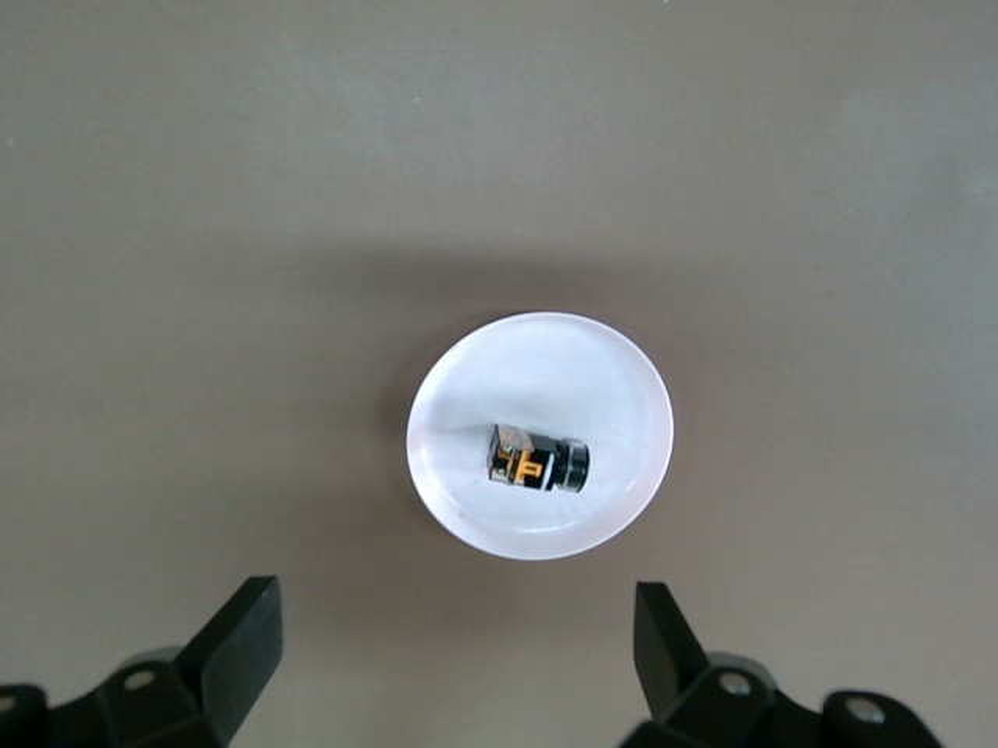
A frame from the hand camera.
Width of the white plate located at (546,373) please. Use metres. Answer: I'd estimate 0.184 metres.
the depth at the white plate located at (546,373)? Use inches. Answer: I'd say 16.5 inches.
